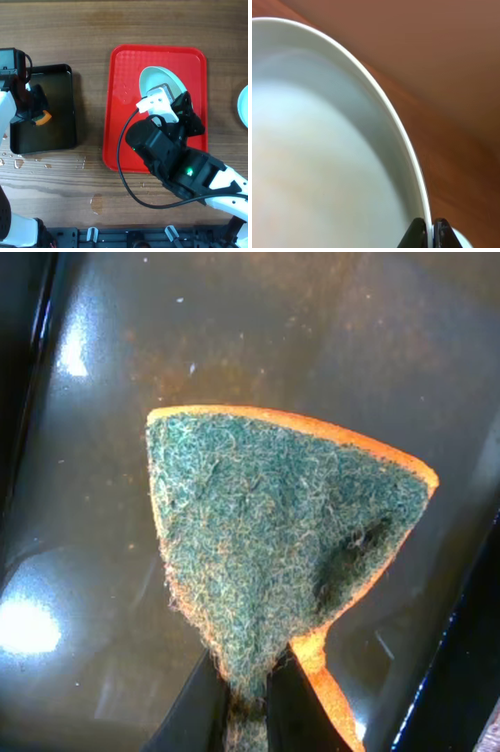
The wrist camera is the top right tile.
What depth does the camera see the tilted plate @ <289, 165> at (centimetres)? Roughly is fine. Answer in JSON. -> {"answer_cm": 13}
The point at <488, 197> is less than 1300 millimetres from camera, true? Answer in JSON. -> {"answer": true}
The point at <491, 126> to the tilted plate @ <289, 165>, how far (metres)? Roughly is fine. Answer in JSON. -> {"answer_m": 0.68}
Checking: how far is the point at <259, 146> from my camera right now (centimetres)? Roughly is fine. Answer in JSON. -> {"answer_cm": 14}
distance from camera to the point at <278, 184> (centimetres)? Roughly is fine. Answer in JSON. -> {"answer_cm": 13}
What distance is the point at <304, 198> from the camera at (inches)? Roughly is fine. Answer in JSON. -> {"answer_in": 5}
